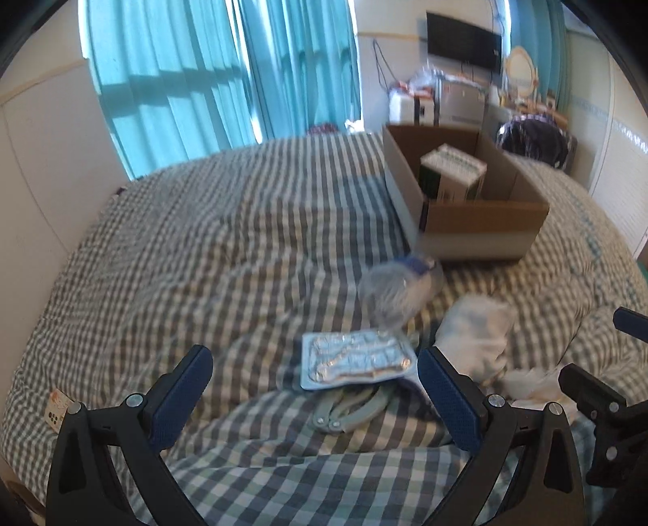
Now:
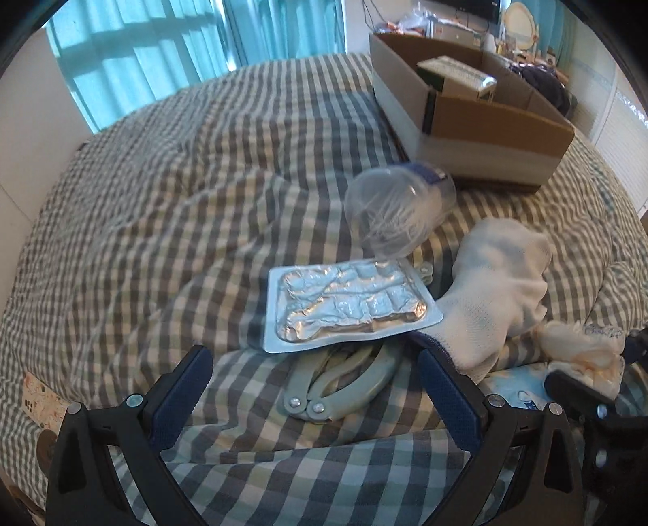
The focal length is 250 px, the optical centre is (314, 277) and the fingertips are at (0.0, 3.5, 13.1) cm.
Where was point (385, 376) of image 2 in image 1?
[381, 405]
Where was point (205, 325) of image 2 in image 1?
[251, 371]
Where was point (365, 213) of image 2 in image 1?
[372, 295]
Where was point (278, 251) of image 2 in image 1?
[308, 321]
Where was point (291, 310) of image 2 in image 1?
[319, 362]
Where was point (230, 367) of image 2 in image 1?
[272, 401]
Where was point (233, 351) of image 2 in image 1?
[272, 391]
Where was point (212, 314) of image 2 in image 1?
[257, 364]
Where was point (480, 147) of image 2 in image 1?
[465, 236]
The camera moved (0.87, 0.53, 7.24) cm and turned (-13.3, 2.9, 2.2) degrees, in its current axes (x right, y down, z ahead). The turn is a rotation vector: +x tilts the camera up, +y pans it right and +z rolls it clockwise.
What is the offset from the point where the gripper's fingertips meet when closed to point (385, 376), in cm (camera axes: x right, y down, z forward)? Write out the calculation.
Match in image 1: (381, 405)
Lens distortion: too large to triangulate
Depth ≈ 11.7 cm
Right of the camera ≈ 3.6 cm
Down from the camera ≈ 5.1 cm
Offset = (right, down, depth) − fingertips = (3.6, 5.1, 11.7) − (0.0, 3.5, 13.1) = (3.6, 1.6, -1.4) cm
Between the fingers? maybe
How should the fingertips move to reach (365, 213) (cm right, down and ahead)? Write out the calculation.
Match in image 1: (372, 295)
Lens distortion: too large to triangulate
Depth ≈ 16.3 cm
Right of the camera ≈ 3.4 cm
Down from the camera ≈ -4.4 cm
Offset = (right, down, depth) − fingertips = (3.4, -4.4, 16.3) − (0.0, 3.5, 13.1) = (3.4, -7.9, 3.2) cm
Between the fingers? no
